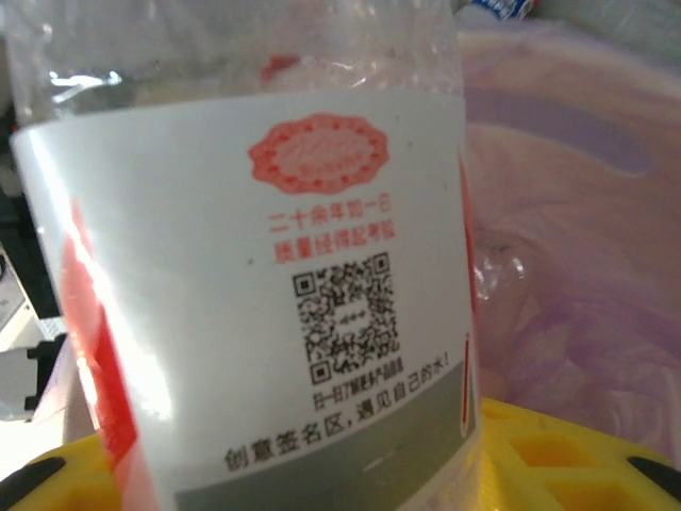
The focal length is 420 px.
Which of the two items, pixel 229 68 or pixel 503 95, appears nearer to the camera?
pixel 229 68

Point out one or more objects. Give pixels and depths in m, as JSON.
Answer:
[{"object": "held bottle", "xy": [319, 267], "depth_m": 0.054}]

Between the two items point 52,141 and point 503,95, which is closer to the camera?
point 52,141

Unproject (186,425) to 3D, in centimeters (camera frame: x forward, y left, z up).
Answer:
(5.1, 1.9, -2.1)

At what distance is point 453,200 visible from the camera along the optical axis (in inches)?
2.70

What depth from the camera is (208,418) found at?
0.165 feet

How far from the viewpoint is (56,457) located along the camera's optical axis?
0.211ft

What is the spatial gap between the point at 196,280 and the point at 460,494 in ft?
0.154

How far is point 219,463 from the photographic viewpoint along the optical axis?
0.051 m

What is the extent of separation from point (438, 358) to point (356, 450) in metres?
0.019

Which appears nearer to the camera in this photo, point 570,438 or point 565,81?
point 570,438

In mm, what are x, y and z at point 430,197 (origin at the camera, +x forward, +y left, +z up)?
(64, -14, 9)

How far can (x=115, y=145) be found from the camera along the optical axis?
4.8 cm

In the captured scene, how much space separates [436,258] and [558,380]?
1.050ft

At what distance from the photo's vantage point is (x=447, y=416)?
6.4 cm

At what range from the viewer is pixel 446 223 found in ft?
0.220

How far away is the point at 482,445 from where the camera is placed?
6.6 cm
